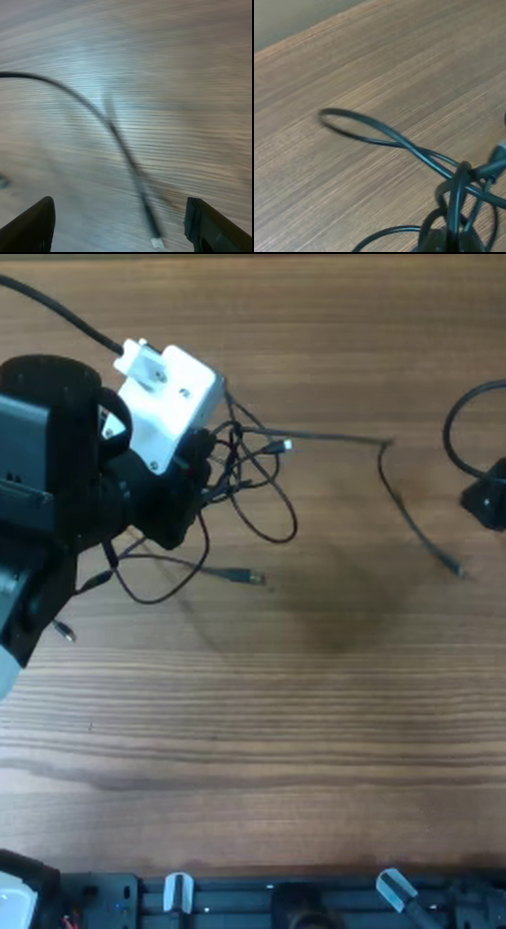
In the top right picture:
Query: Need depth of the spot at pixel x=500, y=186 from the camera. In centimeters, please. Just the number.
Result: 38.8
Query: Need depth of the spot at pixel x=384, y=119 from the camera. In centimeters, please. Just the number.
Result: 45.3
Query: Need depth of the spot at pixel x=290, y=226 from the camera. In centimeters, please. Just the number.
Result: 40.4
Query: Need depth of the spot at pixel x=438, y=149 from the camera. In centimeters, please. Just the number.
Result: 42.3
Query: Need depth of the spot at pixel x=412, y=118 from the camera. In centimeters, please. Just the number.
Result: 44.9
Query: Need depth of the spot at pixel x=383, y=162 from the camera. In centimeters, please. Just the number.
Result: 42.5
Query: what is distance of the spot at pixel x=376, y=16 to the camera
In centimeters, please. Just the number.
Result: 54.8
